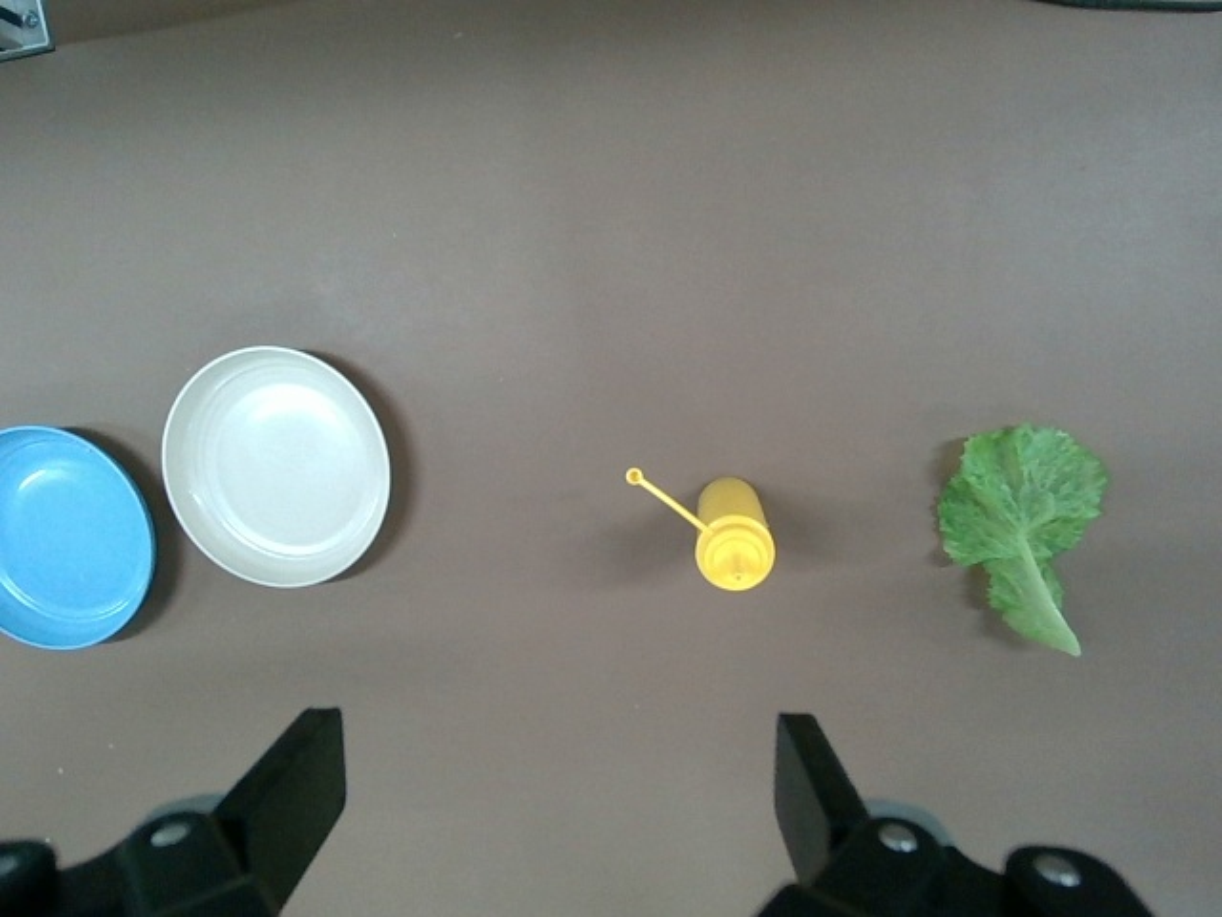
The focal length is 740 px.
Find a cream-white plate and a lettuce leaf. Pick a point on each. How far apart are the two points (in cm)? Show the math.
Cream-white plate: pixel (273, 444), depth ≈ 61.3 cm
Lettuce leaf: pixel (1020, 501), depth ≈ 53.7 cm
Gap in the image plane ≈ 58.3 cm
Depth gap = 61.3 − 53.7 = 7.6 cm
Distance = √(gap in the image plane² + depth gap²) = √(58.3² + 7.6²) = 58.8 cm
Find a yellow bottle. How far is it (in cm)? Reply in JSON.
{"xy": [736, 553], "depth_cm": 43.8}
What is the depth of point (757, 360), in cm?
56.5
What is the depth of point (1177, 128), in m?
0.509
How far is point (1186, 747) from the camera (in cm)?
57.0
